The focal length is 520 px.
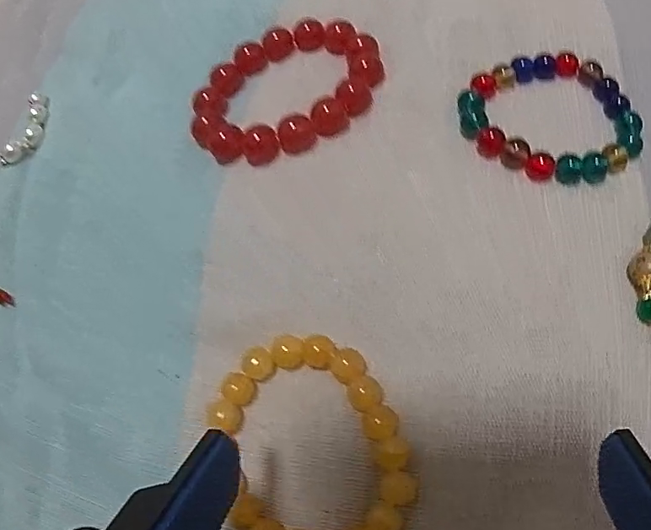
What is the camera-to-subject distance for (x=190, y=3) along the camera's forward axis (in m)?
0.25

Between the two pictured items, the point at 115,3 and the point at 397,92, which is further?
the point at 115,3

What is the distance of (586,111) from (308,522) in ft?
0.55

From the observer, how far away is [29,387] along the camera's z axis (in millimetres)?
175

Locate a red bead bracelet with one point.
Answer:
(288, 90)

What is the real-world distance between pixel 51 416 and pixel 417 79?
0.608 ft

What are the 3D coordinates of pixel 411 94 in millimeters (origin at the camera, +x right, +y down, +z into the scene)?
(30, -64, 185)

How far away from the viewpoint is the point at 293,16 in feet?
0.72

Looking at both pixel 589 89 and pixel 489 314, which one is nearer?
pixel 489 314

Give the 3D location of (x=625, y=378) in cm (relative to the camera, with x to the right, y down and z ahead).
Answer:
(8.6, 3.2, 12.9)

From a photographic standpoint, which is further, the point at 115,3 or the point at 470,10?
the point at 115,3

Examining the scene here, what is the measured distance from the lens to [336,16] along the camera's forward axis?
21.4 centimetres

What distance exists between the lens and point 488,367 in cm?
14.1

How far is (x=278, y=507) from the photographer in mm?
139

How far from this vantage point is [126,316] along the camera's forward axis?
17.5cm

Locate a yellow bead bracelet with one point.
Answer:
[326,453]

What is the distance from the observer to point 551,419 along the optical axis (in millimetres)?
131

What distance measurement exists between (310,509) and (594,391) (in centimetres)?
8.9

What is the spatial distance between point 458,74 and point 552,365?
0.11 meters

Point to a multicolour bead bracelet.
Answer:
(550, 120)
